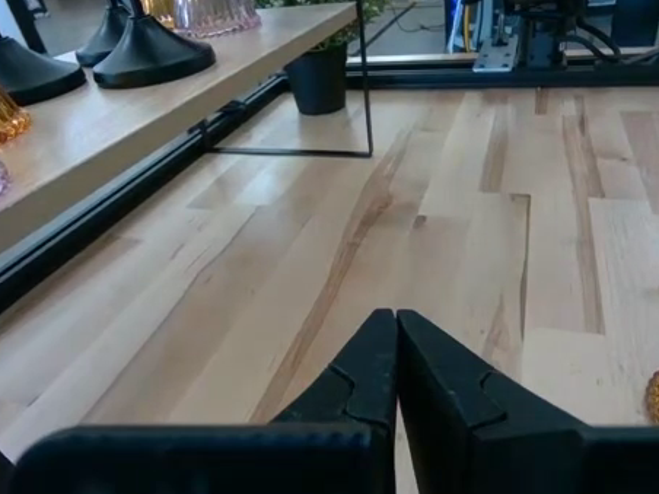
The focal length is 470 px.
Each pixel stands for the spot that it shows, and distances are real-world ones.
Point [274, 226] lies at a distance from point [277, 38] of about 15cm.
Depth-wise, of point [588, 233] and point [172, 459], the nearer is point [172, 459].
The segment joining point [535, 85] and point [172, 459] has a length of 66cm.
